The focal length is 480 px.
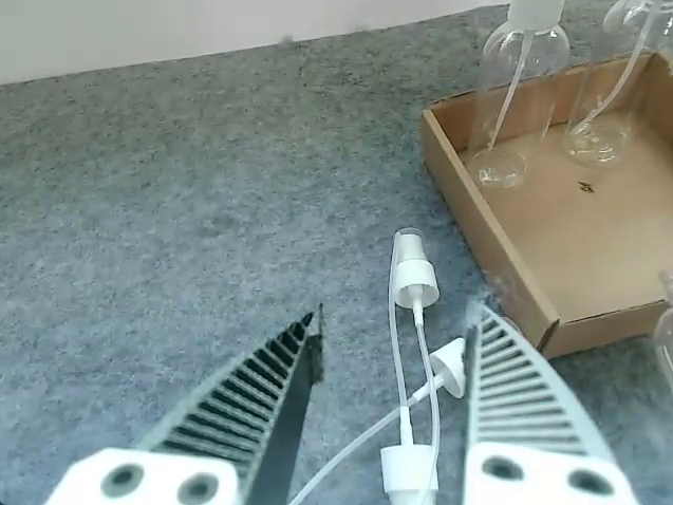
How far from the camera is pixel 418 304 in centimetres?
23.7

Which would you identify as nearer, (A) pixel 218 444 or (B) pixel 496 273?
(A) pixel 218 444

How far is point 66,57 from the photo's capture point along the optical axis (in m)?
0.419

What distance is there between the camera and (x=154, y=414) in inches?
9.31

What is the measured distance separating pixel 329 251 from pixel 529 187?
128 mm

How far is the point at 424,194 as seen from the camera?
0.298 m

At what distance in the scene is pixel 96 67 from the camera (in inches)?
16.82

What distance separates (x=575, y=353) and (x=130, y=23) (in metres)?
0.410

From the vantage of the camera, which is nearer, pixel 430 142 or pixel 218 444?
pixel 218 444

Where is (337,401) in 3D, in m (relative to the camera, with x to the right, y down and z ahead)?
(0.001, 0.072, 0.229)

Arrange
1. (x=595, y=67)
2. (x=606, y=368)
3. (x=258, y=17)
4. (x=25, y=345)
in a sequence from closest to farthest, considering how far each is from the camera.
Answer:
(x=606, y=368), (x=25, y=345), (x=595, y=67), (x=258, y=17)

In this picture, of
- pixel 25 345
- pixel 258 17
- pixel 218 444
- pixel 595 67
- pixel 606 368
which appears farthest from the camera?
pixel 258 17

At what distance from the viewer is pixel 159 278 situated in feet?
0.936

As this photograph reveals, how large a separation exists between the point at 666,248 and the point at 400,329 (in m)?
0.148

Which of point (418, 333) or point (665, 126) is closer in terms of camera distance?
point (418, 333)

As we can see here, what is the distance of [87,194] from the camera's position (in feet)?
1.100

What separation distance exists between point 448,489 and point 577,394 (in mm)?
74

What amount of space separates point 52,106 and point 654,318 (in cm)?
45.3

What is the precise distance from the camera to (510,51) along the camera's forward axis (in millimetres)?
225

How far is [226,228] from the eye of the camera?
30.2 cm

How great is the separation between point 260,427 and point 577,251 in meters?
0.225

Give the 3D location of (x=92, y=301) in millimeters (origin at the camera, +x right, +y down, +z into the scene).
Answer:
(-143, 29, 281)

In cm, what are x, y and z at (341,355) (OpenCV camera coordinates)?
(0.3, 5.2, 24.2)
